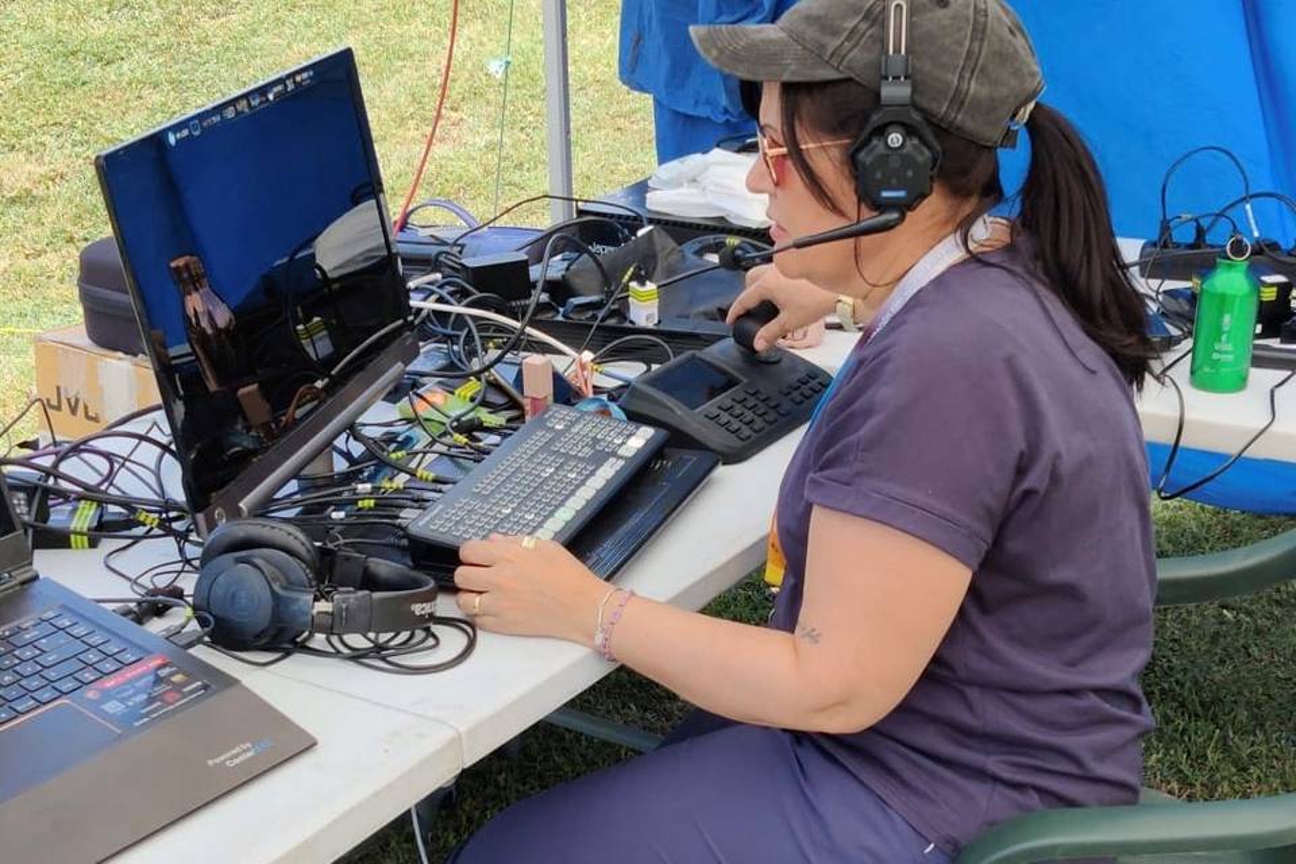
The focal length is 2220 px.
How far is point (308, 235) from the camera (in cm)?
224.3
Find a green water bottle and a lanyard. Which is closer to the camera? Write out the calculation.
Green water bottle: pixel (1226, 323), depth ≈ 246.3 cm
Lanyard: pixel (907, 292), depth ≈ 198.8 cm
Depths: 198.8 < 246.3
Closer: lanyard
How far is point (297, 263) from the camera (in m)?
2.219
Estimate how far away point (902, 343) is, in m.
1.894
